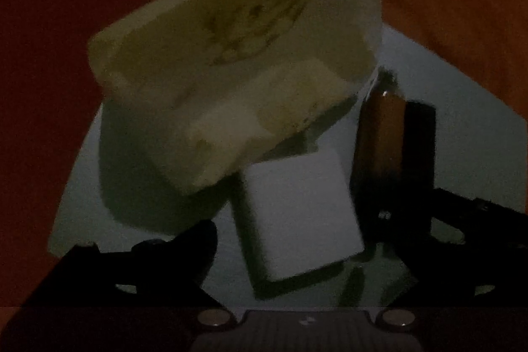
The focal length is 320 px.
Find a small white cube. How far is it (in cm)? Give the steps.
Position in the image: (299, 200)
Edge pixels: (287, 158), (317, 268)
Apparent size = √((317 − 287)² + (268 − 158)²) = 114 px
Physical size ≈ 6.2 cm
Distance from the camera = focal length × physical size / apparent size = 320 × 6.2 / 114 = 17.4 cm
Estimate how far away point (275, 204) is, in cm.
16.4
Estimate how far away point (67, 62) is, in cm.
18.8
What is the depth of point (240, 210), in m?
0.177
